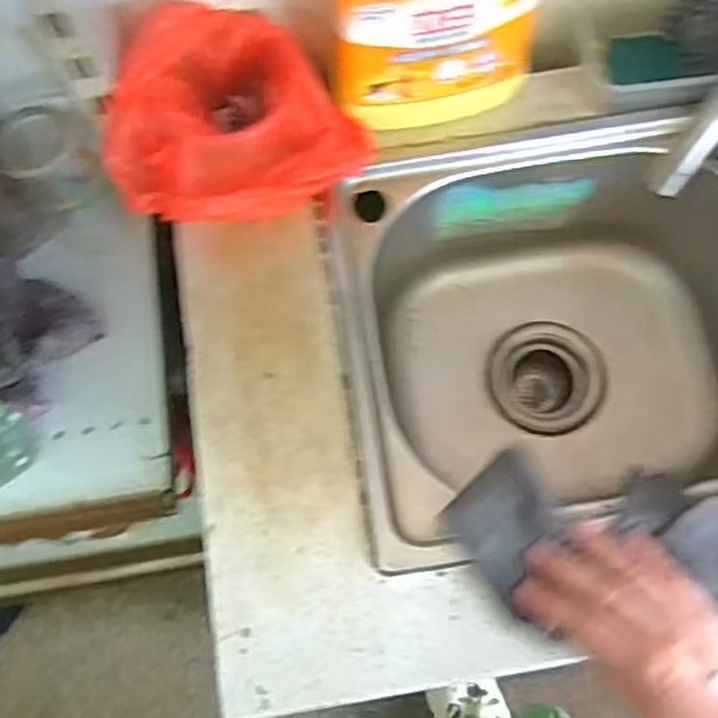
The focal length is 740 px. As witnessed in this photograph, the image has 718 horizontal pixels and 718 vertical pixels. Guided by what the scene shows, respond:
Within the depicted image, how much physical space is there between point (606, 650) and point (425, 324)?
1.166ft

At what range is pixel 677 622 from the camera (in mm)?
445

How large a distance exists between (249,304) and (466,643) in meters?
0.27

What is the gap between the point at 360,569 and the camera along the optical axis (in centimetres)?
49.3

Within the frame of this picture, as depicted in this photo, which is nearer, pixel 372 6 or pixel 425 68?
pixel 372 6

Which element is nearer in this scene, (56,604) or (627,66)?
(627,66)

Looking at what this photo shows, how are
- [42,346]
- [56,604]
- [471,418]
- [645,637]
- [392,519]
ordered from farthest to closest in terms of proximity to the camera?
[56,604] → [471,418] → [42,346] → [392,519] → [645,637]

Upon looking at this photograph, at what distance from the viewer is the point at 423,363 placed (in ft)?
2.33

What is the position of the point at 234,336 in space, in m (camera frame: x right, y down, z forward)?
(-0.092, -0.017, 0.544)

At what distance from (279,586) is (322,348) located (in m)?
0.17

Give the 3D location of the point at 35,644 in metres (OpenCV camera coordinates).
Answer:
(-0.597, 0.526, 1.381)

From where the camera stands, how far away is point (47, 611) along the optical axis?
1.41 m

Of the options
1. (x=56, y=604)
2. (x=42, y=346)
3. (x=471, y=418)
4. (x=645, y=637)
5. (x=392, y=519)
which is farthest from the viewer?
(x=56, y=604)

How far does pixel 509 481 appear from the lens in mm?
483

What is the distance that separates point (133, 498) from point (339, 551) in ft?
0.56

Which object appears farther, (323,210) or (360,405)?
(323,210)

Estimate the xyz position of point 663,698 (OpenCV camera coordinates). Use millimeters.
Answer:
(173, 193, 422)

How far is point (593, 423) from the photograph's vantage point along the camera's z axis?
690 millimetres

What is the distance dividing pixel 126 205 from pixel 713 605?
49.4 centimetres

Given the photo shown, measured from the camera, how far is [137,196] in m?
0.56

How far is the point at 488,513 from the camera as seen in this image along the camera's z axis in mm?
481

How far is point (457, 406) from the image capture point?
70.3cm

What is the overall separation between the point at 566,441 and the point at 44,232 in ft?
1.62
